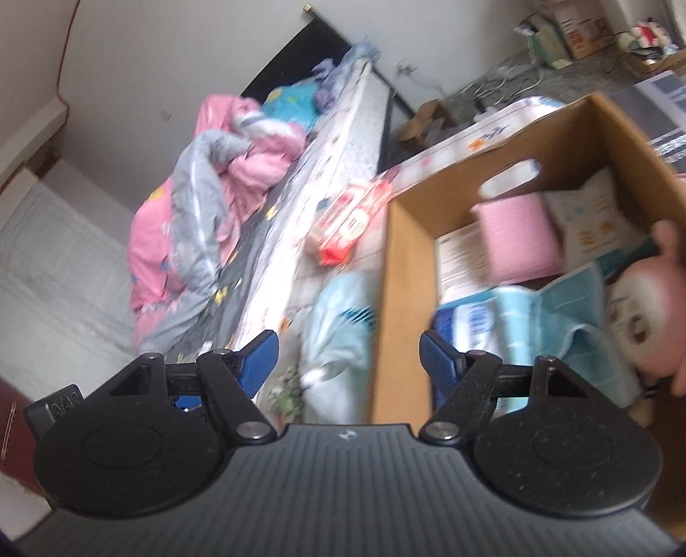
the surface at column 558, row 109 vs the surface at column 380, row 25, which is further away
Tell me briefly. Farther: the surface at column 380, row 25
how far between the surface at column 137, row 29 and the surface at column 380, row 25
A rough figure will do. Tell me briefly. It comes to 1.8 meters.
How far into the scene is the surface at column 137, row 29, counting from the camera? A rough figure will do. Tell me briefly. I'd estimate 1.5 meters.
